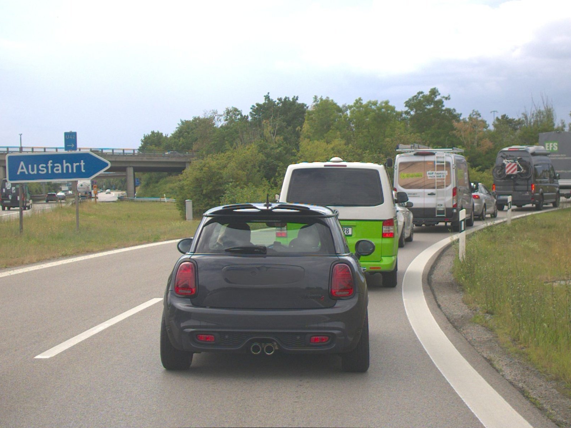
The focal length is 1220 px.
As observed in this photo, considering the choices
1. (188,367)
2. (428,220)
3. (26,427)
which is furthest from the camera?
(428,220)

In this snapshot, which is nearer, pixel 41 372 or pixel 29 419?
pixel 29 419

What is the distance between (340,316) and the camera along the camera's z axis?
31.8ft

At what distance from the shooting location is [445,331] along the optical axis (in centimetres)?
1339

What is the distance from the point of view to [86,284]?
19168 mm

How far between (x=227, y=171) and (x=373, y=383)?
2516 inches

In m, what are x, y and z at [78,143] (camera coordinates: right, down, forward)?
(-6.98, -2.36, 41.09)

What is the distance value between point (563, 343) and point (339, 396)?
3268mm

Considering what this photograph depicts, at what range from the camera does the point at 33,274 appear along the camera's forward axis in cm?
2092

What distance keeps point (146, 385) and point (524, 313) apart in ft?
17.8

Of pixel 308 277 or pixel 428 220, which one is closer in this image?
pixel 308 277

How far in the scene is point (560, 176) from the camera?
5405 cm

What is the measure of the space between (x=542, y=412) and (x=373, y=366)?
1724mm

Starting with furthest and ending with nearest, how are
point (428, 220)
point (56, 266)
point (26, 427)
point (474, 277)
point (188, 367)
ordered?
point (428, 220) → point (56, 266) → point (474, 277) → point (188, 367) → point (26, 427)

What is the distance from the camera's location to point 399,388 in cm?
957

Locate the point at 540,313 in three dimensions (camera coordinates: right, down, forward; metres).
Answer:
(2.62, 1.02, 12.63)

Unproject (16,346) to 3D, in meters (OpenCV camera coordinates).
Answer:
(-2.63, 1.28, 11.91)

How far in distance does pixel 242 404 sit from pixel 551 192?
48154mm

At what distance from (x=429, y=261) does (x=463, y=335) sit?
11776 mm

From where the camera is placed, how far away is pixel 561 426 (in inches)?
323

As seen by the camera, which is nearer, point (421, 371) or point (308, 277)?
point (308, 277)

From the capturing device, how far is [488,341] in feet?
43.0

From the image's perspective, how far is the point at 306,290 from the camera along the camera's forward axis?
9547 millimetres
